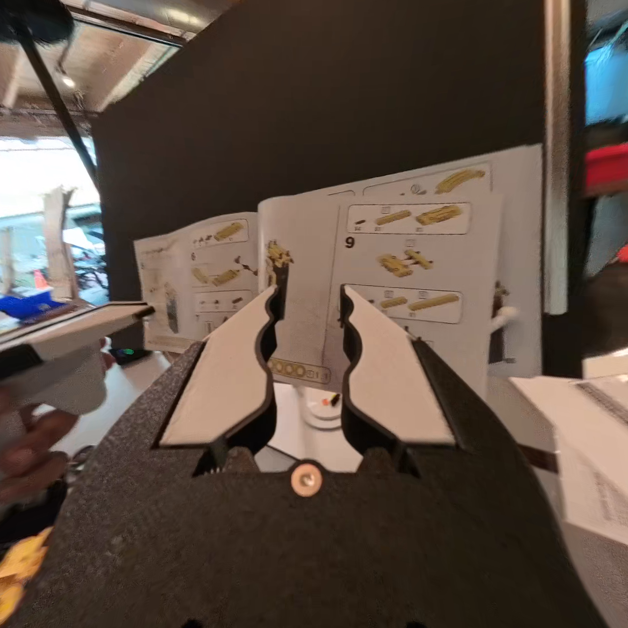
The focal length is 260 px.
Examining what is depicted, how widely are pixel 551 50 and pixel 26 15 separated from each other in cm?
191.2

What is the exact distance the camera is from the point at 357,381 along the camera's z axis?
0.079 m

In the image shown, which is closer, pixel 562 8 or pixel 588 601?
pixel 588 601

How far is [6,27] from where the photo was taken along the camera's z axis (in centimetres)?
108.3

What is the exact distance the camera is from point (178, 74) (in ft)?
0.799

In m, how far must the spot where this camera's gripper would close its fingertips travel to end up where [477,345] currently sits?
0.099

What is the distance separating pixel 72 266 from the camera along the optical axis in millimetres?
1010

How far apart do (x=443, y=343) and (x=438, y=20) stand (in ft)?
0.592

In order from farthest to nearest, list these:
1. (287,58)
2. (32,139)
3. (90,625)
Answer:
(32,139)
(287,58)
(90,625)

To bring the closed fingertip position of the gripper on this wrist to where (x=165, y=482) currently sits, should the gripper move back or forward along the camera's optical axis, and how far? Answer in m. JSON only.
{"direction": "back", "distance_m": 0.097}

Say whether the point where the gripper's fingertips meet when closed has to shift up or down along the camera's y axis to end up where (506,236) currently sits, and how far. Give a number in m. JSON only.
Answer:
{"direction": "up", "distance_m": 0.027}

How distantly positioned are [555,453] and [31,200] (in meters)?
6.925

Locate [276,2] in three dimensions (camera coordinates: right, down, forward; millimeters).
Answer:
(-27, -224, 189)

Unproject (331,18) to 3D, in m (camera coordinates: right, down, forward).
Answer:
(0.012, -0.193, 0.172)

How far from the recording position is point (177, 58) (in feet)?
0.795

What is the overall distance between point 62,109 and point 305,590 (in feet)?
6.301

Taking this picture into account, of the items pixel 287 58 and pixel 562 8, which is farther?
pixel 287 58

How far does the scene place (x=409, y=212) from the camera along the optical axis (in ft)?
0.516

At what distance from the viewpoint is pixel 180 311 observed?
0.272m

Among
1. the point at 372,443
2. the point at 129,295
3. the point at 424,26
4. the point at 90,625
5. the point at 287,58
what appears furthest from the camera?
the point at 129,295

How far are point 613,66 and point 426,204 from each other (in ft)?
22.729

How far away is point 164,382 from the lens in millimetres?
78

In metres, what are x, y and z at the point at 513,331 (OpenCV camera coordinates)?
(0.109, 0.010, 0.144)

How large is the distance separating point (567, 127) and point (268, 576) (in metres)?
0.203

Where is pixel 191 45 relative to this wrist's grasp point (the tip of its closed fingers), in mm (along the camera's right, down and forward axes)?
(-108, -222, 79)

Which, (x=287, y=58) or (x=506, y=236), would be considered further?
(x=287, y=58)

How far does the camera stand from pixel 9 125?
4064 mm
